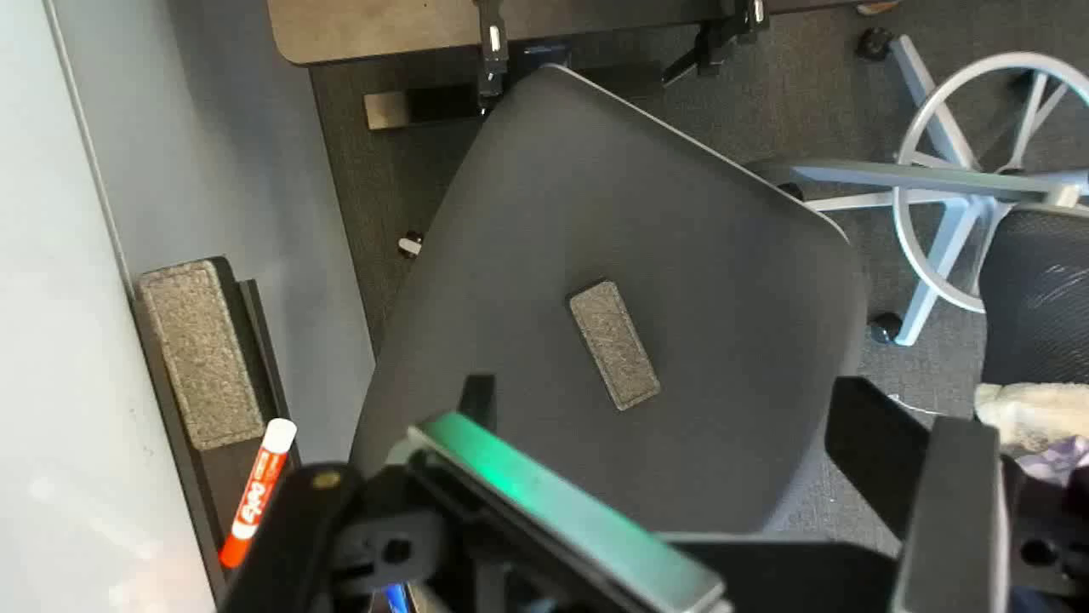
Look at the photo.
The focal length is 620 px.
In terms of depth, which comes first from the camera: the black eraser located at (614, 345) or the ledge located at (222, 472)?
The ledge

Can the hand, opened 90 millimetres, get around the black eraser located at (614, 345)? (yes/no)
Yes

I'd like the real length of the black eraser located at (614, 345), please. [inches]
5.3 inches

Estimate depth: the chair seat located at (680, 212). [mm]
614 millimetres

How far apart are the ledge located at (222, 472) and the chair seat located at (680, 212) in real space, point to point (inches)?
17.9 inches

